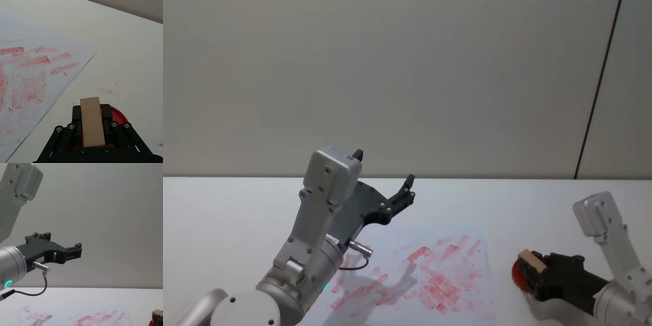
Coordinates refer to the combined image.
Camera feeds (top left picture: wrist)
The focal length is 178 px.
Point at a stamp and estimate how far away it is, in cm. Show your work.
Location: (92, 126)
Opposite edges: (81, 123), (102, 121)
Apparent size = √((102 − 81)² + (123 − 121)²) = 21 px
Actual size ≈ 1.7 cm
Depth = focal length × actual size / apparent size = 178 × 1.7 / 21 = 14.4 cm
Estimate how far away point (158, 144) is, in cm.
19.1
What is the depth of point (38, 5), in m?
0.364
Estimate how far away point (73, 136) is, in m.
0.138
